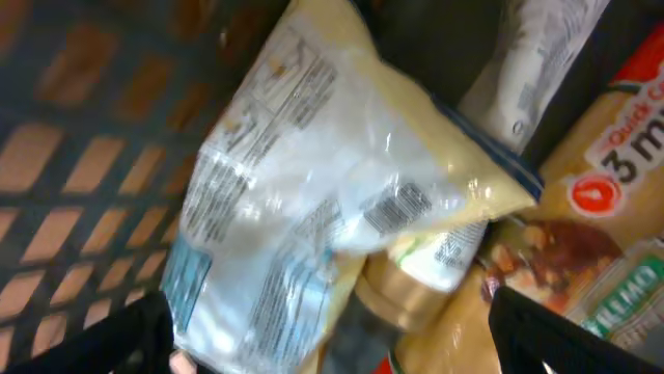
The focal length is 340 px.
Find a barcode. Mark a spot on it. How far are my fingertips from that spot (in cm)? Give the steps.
Where the fingertips would meet: at (329, 307), depth: about 9.5 cm
Barcode: at (402, 208), depth: about 14.4 cm
Forward = object depth - fingertip depth = 14.4 - 9.5 = 4.9 cm
Right of the fingertips: about 3.0 cm
Down from the fingertips: about -2.5 cm
Distance = sqrt(forward^2 + right^2 + down^2) = sqrt(4.9^2 + 3.0^2 + (-2.5)^2) = 6.3 cm
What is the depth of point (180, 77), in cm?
14.5
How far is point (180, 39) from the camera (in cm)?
13.4
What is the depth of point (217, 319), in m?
0.161
